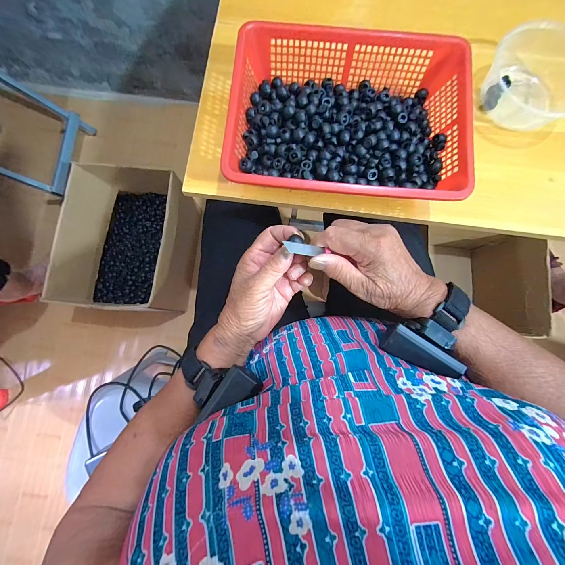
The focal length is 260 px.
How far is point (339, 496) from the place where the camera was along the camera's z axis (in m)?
0.136

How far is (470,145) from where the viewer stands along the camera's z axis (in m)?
0.313

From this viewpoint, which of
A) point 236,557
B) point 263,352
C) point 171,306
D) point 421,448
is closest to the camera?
point 236,557

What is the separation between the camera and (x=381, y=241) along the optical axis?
0.780ft

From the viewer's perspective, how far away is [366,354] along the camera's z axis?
0.246 meters

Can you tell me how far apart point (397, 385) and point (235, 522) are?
0.145 m

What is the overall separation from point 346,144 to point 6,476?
124.8 centimetres

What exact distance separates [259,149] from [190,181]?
0.117 meters

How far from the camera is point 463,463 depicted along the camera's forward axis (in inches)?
5.62

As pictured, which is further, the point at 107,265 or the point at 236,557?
the point at 107,265

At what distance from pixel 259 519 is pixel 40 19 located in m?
1.282

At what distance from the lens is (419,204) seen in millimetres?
381

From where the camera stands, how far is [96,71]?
3.014 ft

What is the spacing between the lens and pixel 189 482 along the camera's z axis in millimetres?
160

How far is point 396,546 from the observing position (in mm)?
125

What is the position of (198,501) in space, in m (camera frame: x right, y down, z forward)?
(-0.047, 0.124, 0.149)

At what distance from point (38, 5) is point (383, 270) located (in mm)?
1173

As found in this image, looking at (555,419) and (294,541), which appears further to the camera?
(555,419)

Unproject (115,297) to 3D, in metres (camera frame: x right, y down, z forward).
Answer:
(-0.495, 0.044, 0.776)

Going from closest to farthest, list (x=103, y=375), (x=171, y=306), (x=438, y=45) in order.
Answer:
(x=438, y=45) < (x=171, y=306) < (x=103, y=375)

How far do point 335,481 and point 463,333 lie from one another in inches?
7.41

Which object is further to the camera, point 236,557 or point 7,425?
point 7,425

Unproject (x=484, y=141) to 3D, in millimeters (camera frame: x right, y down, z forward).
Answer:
(316, -221, 412)
